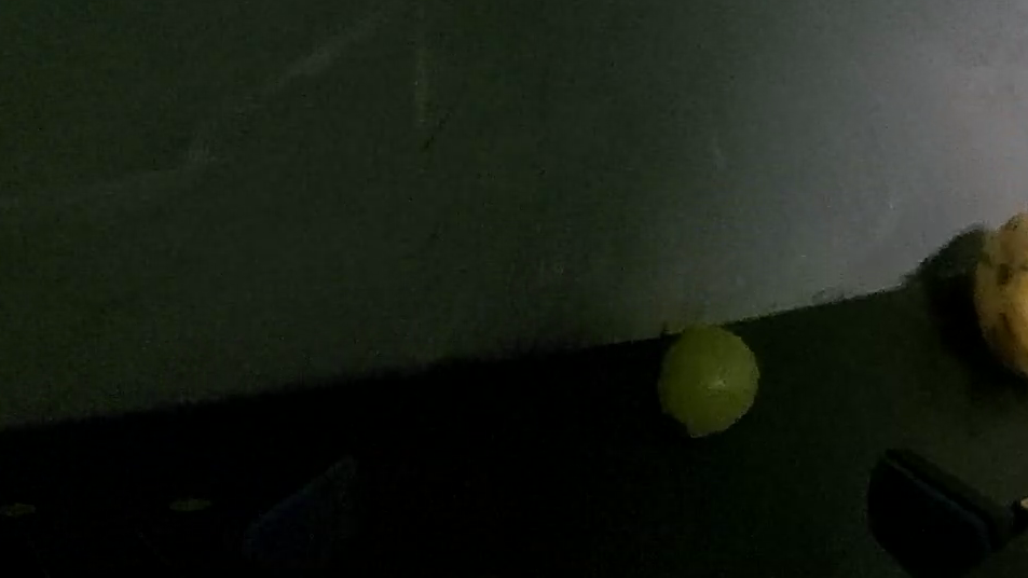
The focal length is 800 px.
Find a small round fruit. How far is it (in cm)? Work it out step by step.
Location: (706, 384)
Endpoints: (670, 415), (744, 342)
Size in the image = √((744 - 670)² + (415 - 342)²) = 104 px
Actual size ≈ 2.6 cm
Depth = focal length · actual size / size in the image = 800 · 2.6 / 104 = 20.0 cm
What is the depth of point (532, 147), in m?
0.156
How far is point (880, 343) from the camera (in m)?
0.233
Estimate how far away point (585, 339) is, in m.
0.218
